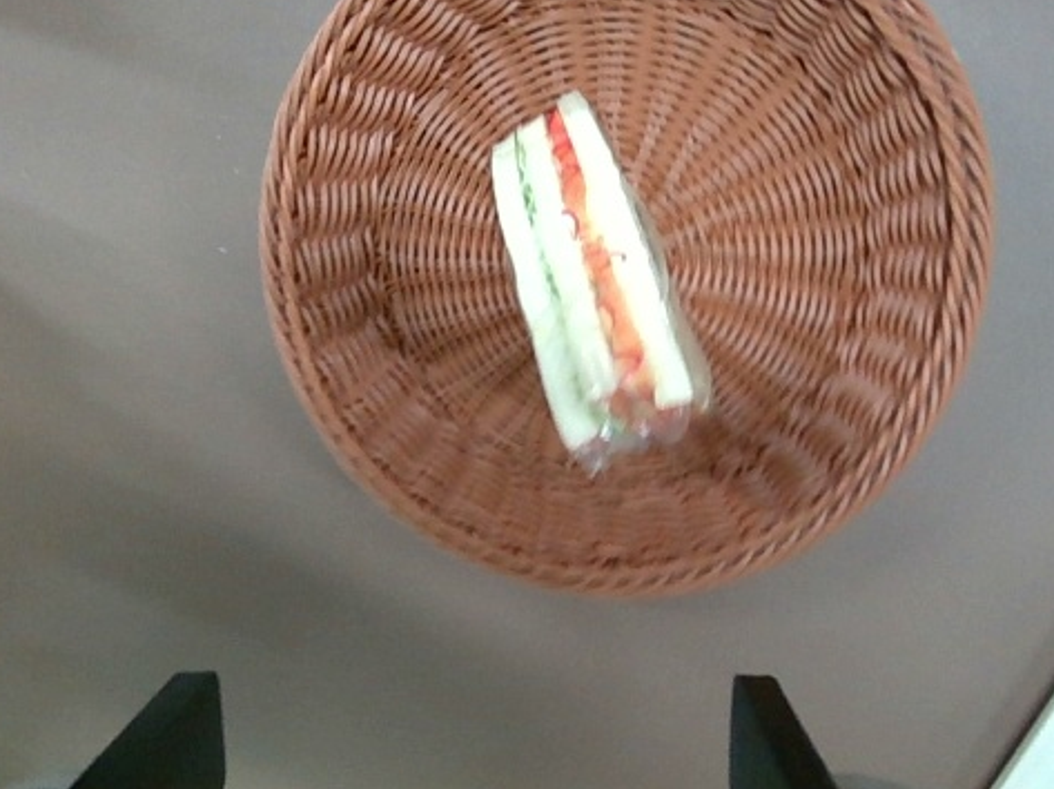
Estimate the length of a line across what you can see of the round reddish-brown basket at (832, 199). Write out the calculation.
True size ≈ 28.5 cm
Edges: (264, 229), (990, 229)
Size in pixels = 990 - 264 = 726 px
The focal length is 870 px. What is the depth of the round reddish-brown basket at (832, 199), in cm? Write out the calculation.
Distance from the camera = focal length * true size / size in pixels = 870 * 28.5 / 726 = 34.2 cm
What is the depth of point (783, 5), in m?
0.335
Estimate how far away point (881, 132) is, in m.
0.342
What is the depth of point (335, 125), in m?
0.355
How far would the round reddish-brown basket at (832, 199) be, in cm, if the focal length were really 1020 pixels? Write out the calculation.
Distance from the camera = focal length * true size / size in pixels = 1020 * 28.5 / 726 = 40.0 cm
